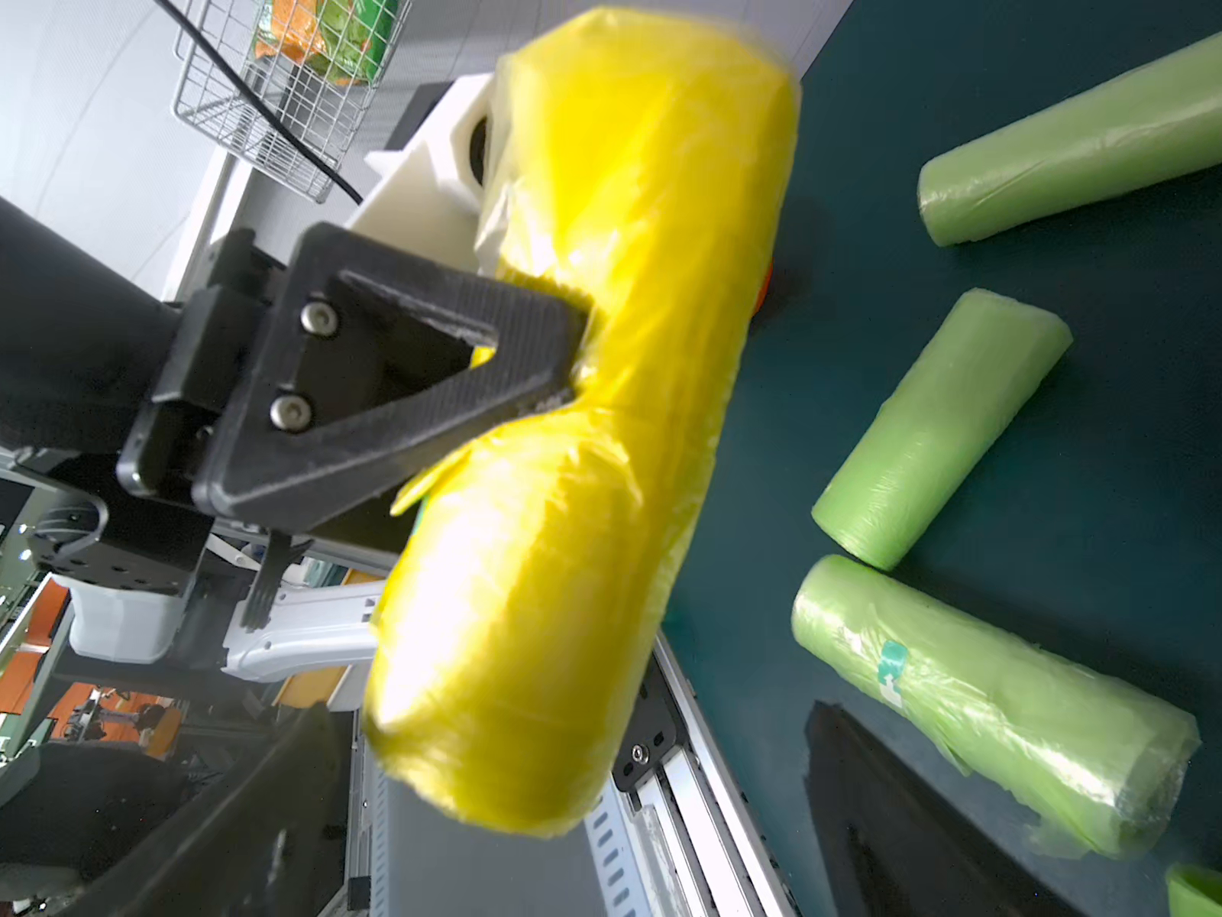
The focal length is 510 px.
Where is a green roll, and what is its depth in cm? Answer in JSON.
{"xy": [1050, 150], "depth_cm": 27.1}
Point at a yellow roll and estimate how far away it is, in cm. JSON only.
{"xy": [643, 122], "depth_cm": 8.1}
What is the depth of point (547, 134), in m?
0.09
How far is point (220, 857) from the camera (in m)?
0.07
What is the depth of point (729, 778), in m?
0.32
